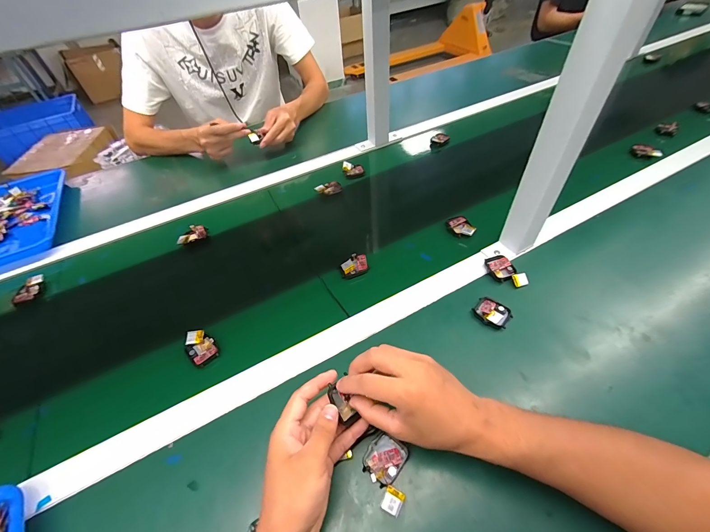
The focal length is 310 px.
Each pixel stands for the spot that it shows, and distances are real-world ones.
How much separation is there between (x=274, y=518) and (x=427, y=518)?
15.1 centimetres

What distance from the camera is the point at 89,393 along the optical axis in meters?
0.420

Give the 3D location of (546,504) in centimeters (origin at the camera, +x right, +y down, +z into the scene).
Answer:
(18.3, 22.6, 29.9)

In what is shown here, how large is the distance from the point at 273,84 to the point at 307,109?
6.62 inches

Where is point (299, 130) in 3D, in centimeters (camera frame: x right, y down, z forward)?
(-17.3, -42.7, 99.0)

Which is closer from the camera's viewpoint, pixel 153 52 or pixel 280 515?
pixel 280 515

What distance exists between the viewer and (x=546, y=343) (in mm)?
412

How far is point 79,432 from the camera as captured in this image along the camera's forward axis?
39.2cm

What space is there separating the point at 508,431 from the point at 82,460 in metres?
0.490

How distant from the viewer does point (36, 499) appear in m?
0.334

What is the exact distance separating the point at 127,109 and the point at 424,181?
2.526 feet

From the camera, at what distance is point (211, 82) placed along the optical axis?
2.714 ft

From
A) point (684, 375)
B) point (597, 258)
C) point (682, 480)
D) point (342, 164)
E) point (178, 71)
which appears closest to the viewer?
point (682, 480)

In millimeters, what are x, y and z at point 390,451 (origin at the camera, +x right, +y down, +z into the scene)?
(38, 197, 334)

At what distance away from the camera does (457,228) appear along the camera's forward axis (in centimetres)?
55.7

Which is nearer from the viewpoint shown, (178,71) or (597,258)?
(597,258)

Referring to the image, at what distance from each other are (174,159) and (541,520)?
0.951 meters

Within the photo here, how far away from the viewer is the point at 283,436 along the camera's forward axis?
0.966 feet

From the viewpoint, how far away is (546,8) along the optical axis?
51.37 inches

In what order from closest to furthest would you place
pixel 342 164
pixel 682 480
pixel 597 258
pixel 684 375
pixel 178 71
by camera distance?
pixel 682 480, pixel 684 375, pixel 597 258, pixel 342 164, pixel 178 71

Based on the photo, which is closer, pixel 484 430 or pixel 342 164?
pixel 484 430

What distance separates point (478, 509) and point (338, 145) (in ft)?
3.394

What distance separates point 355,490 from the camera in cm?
32.3
